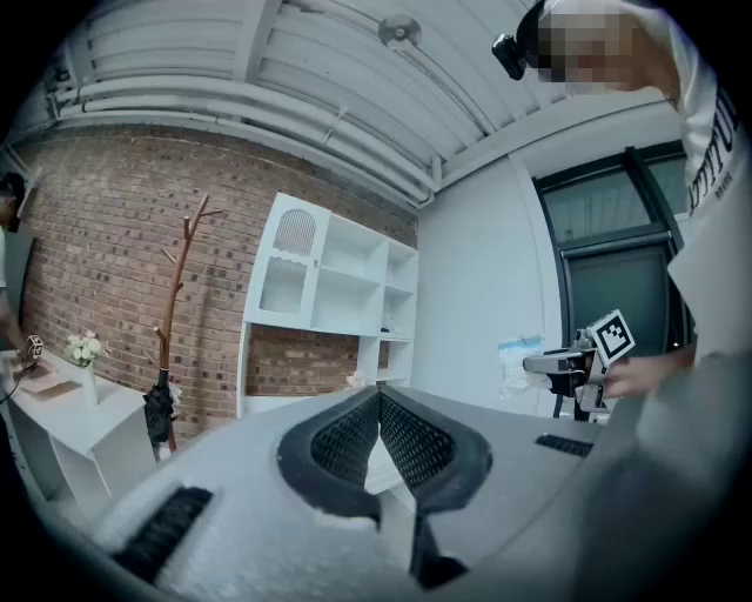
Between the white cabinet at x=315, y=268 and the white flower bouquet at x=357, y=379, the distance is 631 mm.
